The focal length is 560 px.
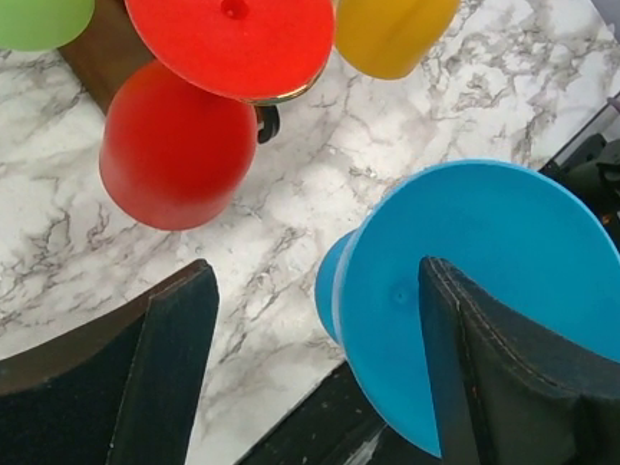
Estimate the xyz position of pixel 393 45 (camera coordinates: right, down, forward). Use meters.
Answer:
(0.059, -0.131, 0.384)

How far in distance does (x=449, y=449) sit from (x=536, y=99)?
62.2 cm

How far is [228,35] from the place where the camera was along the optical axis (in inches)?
7.44

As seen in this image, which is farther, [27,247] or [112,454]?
[27,247]

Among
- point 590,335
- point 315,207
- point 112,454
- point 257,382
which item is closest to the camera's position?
point 112,454

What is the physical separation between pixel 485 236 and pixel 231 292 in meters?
0.317

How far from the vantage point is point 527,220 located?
16.1 centimetres

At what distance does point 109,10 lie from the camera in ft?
1.454

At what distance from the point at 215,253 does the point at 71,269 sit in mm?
106

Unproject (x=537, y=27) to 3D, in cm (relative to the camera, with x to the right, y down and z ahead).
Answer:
(28.5, -25.6, 67.4)

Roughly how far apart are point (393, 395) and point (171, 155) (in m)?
0.159

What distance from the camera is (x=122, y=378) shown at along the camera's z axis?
8.7 cm

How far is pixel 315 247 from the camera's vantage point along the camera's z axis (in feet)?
1.622

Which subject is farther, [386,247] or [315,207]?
[315,207]

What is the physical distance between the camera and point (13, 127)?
16.40 inches

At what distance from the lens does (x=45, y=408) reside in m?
0.065

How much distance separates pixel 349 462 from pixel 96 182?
0.300 meters

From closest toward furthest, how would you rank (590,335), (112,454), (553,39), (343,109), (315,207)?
(112,454), (590,335), (315,207), (343,109), (553,39)

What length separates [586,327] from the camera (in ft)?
0.520

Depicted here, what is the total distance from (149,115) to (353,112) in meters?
0.312

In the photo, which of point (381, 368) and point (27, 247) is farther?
point (27, 247)

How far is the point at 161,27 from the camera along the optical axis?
18.0cm

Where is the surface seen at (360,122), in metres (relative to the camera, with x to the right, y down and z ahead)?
(0.050, -0.107, 0.540)
